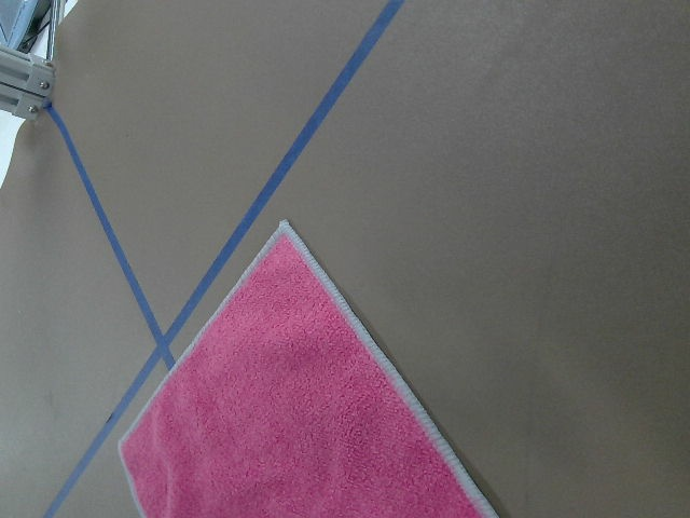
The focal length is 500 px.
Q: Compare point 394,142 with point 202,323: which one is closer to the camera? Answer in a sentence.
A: Point 394,142 is closer.
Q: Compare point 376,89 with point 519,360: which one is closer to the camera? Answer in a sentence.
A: Point 519,360 is closer.
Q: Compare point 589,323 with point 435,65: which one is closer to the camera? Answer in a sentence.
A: Point 589,323 is closer.
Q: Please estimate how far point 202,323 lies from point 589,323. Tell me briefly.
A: 10 in or so.
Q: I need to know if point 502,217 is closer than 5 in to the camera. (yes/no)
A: no
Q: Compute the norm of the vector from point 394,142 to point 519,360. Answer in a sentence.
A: I'd say 5 in.
